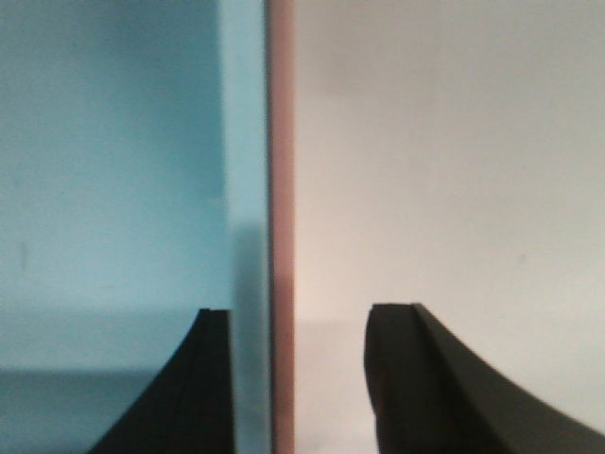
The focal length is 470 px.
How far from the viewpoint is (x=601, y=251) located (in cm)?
21.8

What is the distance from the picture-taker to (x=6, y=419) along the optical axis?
19.7 cm

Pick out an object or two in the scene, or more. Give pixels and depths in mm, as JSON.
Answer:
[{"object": "blue box", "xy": [114, 142], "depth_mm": 175}]

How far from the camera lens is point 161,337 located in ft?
0.62

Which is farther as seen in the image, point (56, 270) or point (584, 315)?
point (584, 315)

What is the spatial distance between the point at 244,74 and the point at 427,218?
0.13 m

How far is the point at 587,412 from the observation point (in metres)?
0.25

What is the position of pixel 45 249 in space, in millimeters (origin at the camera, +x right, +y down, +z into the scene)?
(-101, 15, 185)

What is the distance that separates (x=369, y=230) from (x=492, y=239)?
59mm

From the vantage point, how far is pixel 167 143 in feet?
0.57

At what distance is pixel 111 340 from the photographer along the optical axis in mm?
192

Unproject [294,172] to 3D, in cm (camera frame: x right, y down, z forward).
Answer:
(-0.4, -1.9, 23.6)

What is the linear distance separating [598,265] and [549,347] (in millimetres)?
52

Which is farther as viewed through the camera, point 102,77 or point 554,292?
point 554,292

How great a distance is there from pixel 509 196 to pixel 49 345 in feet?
0.69

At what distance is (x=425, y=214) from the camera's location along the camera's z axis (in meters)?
0.21

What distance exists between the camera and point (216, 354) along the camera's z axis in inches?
3.73

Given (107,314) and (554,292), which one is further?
(554,292)
